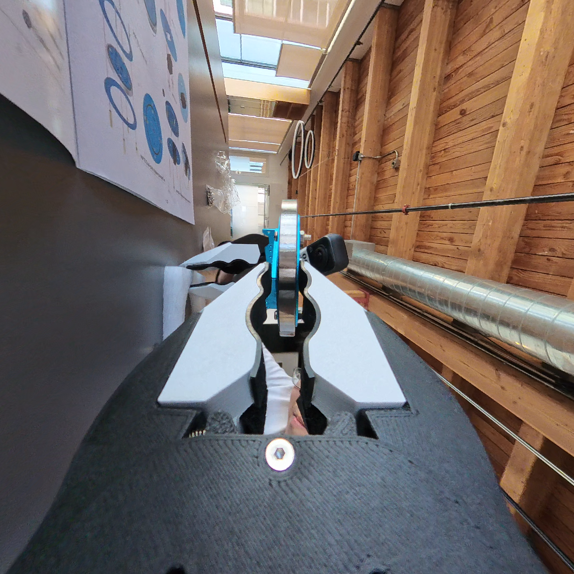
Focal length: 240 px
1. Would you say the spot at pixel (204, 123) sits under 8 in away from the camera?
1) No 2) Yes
1
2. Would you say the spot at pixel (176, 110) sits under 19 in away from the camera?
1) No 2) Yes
2
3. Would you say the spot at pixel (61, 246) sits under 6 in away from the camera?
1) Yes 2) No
1
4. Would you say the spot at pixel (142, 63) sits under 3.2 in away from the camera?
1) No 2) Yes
1
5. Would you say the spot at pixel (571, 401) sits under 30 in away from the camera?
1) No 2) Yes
1
